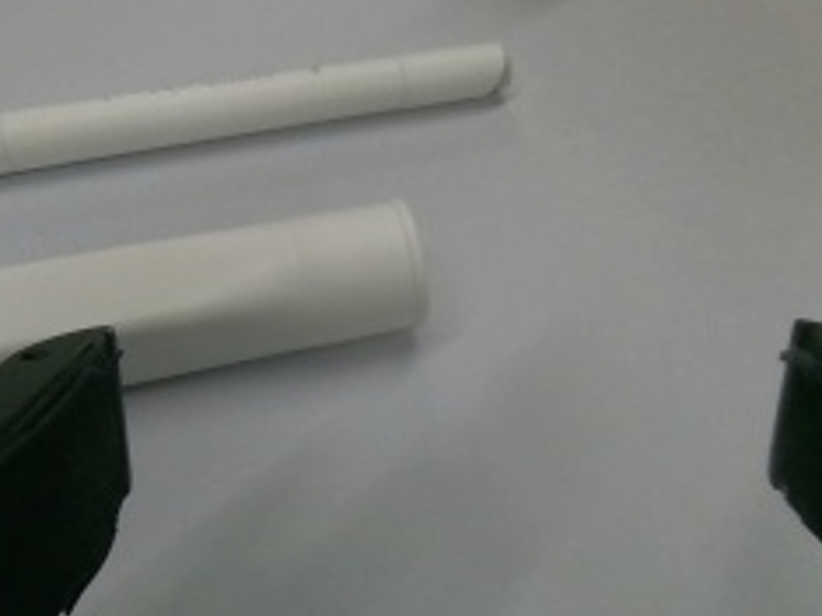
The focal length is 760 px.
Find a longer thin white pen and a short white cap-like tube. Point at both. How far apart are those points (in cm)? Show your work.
Longer thin white pen: pixel (187, 113), depth ≈ 16.8 cm
Short white cap-like tube: pixel (173, 302), depth ≈ 12.5 cm
Difference across the image ≈ 4.3 cm
Depth difference = 16.8 - 12.5 = 4.3 cm
Distance = sqrt(difference across the image^2 + depth difference^2) = sqrt(4.3^2 + 4.3^2) = 6.1 cm
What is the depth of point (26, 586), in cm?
7.2
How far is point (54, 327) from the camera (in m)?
0.123
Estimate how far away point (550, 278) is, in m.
0.159
